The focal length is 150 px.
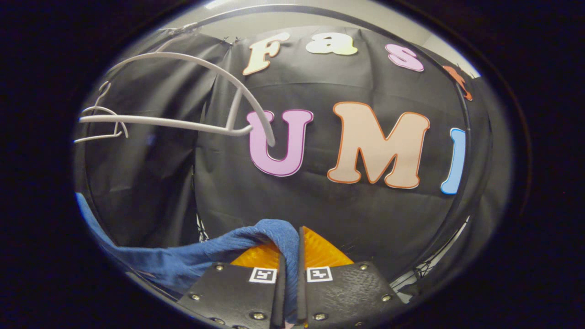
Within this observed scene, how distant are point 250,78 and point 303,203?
68.6cm

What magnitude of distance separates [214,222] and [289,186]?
0.535 m

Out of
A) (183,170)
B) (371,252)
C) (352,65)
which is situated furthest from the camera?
(183,170)

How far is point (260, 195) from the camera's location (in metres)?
0.614

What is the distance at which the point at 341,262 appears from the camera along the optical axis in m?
0.074

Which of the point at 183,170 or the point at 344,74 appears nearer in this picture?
the point at 344,74

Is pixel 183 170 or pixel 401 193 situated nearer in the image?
pixel 401 193

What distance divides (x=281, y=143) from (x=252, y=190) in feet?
0.889

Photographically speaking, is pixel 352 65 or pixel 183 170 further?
pixel 183 170

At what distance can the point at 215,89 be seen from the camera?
0.620 meters

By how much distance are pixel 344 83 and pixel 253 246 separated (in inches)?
22.16

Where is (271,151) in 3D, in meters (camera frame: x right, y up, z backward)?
(-0.087, 0.074, -0.570)

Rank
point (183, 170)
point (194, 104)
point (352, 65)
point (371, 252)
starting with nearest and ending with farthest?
point (352, 65) → point (371, 252) → point (194, 104) → point (183, 170)

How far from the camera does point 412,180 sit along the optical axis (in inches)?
15.00

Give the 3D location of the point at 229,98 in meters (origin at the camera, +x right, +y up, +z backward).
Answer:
(-0.336, 0.412, -0.623)

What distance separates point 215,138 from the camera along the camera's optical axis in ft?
2.193

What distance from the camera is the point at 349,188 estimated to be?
0.475 m

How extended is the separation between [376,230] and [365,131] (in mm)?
425

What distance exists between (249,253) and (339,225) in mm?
498

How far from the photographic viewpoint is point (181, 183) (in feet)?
2.038

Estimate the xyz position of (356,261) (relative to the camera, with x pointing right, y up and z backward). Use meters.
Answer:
(0.293, -0.492, -0.497)

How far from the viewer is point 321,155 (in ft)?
1.609

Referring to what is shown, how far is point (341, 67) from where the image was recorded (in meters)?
0.403
